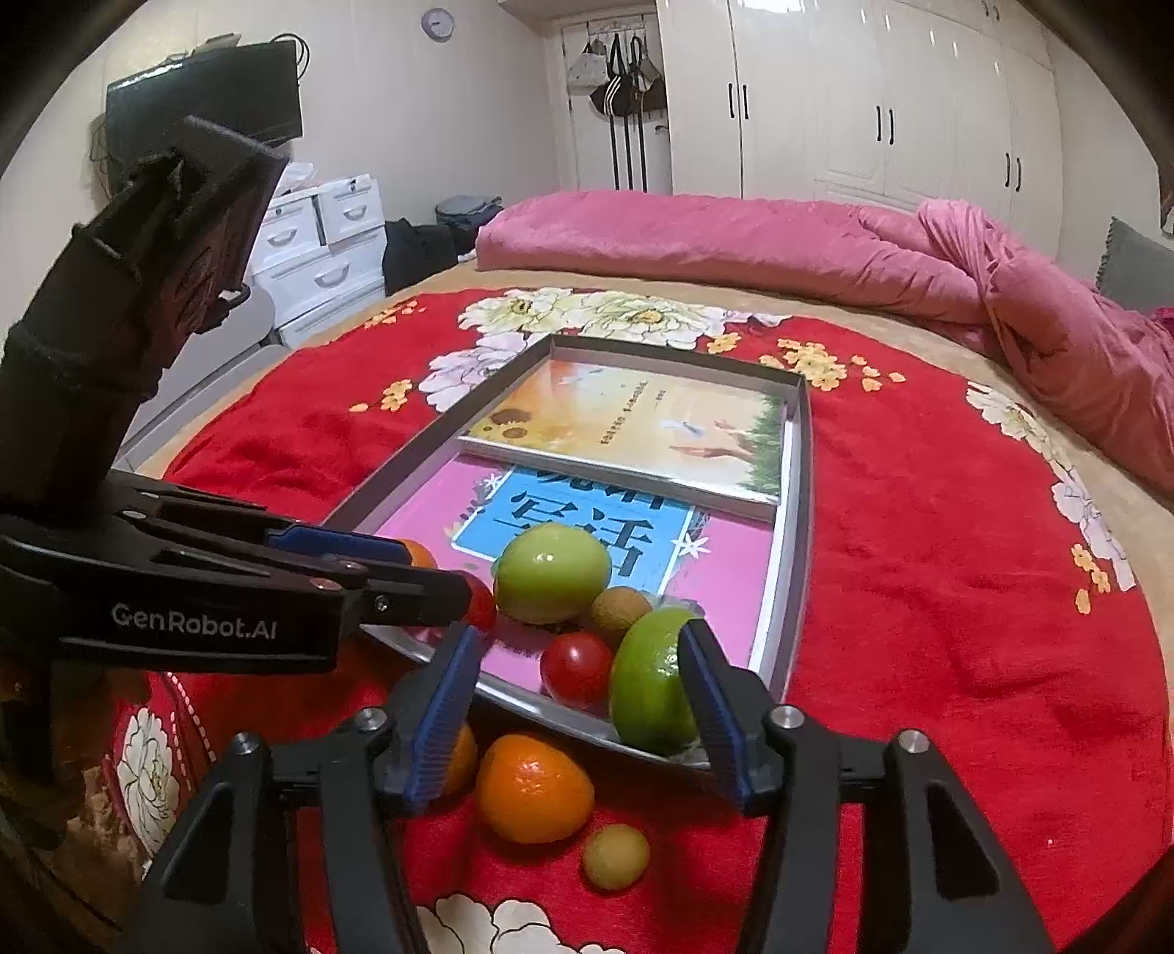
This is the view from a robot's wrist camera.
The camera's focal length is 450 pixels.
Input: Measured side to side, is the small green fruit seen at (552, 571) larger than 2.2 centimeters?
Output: yes
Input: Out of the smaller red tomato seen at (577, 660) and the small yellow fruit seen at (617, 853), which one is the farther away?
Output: the smaller red tomato
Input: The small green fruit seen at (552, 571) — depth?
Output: 17.8 centimeters
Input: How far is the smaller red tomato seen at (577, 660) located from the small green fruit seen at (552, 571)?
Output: 3.8 centimeters
